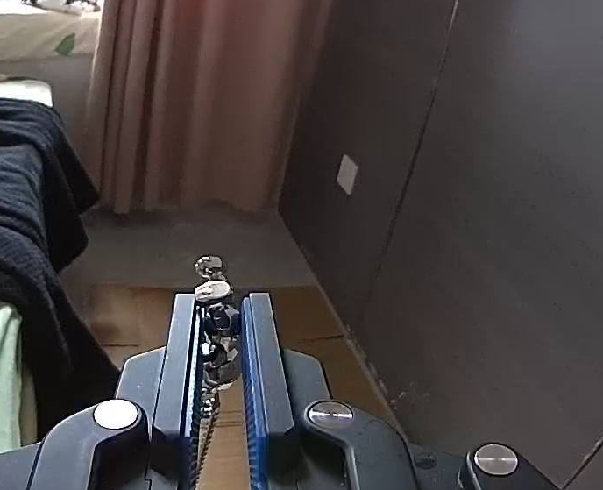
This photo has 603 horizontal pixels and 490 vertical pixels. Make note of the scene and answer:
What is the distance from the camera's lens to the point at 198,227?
1733 mm

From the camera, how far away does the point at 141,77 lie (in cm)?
142.3

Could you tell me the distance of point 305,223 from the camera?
1.731 m

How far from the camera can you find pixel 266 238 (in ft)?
5.838

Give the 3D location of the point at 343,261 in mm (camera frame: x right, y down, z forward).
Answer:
(117, 48, 1508)

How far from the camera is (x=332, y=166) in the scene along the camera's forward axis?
1.560 meters

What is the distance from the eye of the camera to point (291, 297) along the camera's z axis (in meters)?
1.553

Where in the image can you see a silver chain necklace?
(219, 332)

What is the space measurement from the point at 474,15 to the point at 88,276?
3.825 ft

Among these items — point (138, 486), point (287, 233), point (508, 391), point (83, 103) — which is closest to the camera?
point (138, 486)

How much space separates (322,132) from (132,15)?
2.173ft

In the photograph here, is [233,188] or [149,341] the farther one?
[233,188]

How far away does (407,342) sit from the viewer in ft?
3.972

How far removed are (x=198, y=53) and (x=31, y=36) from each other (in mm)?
515

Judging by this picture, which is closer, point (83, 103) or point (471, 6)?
point (471, 6)

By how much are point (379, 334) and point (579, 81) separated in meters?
0.777

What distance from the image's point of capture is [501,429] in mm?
912

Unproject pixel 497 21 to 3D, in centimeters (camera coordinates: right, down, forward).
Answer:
(38.8, -40.7, 92.0)
